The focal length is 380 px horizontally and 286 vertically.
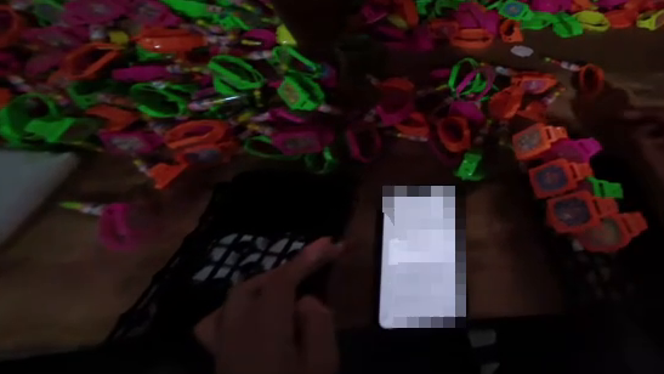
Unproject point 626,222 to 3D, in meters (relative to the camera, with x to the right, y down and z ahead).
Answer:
(0.194, 0.044, 0.237)

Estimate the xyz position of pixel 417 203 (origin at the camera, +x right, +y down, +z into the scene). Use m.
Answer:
(0.072, 0.024, 0.364)

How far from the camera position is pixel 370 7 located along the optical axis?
44.8 cm

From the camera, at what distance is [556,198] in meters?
0.271

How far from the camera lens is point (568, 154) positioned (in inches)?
10.57

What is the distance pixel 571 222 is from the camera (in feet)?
0.856

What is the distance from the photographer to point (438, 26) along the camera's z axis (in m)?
0.429

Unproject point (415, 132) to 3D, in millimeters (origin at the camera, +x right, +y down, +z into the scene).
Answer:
(73, -65, 385)

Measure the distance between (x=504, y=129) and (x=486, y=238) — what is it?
0.450ft

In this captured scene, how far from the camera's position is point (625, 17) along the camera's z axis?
14.52 inches

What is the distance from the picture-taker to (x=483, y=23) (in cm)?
41.4

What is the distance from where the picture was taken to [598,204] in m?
0.247

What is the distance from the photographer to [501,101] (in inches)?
14.75
